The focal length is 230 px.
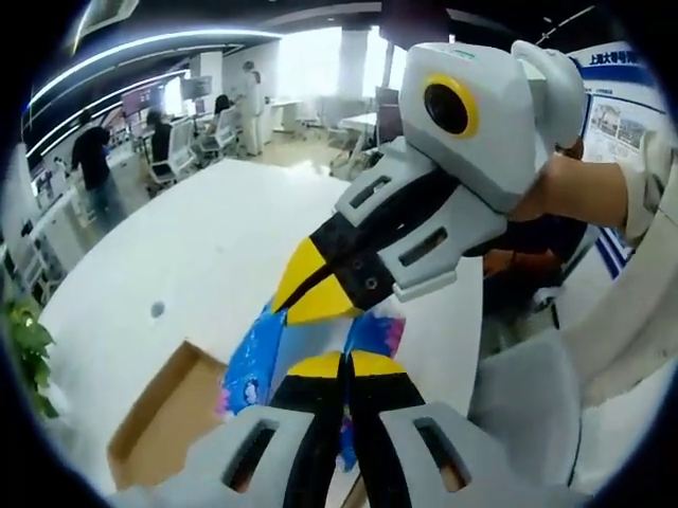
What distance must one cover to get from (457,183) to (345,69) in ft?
16.438

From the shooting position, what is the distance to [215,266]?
0.440 m

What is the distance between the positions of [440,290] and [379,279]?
0.386 metres

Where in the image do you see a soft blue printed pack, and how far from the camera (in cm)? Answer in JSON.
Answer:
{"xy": [257, 355], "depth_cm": 10.5}

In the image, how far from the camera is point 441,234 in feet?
0.326

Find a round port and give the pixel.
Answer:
(157, 309)

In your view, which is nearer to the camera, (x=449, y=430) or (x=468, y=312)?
(x=449, y=430)

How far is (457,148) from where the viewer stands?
0.079 metres

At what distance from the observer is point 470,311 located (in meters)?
0.398

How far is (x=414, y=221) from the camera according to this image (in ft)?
0.349

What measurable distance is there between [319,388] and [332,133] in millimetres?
2734

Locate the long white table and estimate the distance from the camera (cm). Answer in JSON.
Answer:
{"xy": [201, 243], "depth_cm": 48.9}

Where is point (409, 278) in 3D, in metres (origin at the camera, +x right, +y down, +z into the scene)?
(0.028, 0.012, 0.096)

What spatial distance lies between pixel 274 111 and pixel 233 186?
13.101 ft

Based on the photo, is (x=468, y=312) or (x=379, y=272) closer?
(x=379, y=272)

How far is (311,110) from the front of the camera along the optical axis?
3.992 metres

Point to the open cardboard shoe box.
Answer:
[170,418]

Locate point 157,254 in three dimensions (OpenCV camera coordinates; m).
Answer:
(-0.512, 0.006, 0.443)

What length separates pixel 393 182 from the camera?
115 mm

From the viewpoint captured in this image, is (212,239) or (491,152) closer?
(491,152)

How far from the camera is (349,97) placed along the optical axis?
3.818 meters
